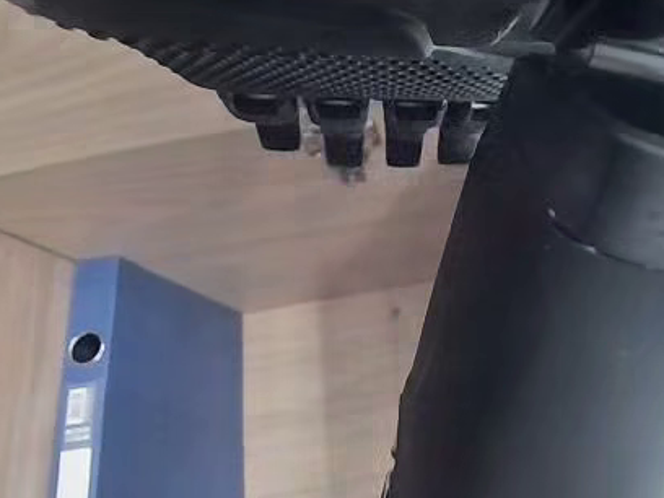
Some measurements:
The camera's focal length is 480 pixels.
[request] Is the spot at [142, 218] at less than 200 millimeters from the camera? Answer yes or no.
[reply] no
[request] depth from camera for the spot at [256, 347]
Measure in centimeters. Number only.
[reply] 63.0
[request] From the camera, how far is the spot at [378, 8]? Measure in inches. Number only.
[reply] 2.0
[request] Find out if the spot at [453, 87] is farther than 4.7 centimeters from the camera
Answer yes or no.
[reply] yes
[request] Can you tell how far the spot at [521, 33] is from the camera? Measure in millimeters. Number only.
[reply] 58
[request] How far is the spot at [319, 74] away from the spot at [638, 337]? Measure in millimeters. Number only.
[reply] 69
